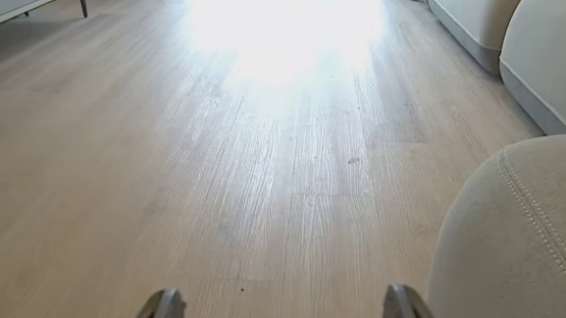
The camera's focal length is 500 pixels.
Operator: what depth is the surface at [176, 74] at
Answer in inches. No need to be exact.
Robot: 72 inches
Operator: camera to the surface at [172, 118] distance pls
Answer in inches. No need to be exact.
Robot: 58 inches
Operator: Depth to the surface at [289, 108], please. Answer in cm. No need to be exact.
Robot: 156 centimetres
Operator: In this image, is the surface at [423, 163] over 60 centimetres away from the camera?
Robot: yes
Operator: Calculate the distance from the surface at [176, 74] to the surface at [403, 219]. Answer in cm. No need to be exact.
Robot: 111 centimetres
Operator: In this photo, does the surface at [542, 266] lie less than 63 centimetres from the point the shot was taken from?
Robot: yes
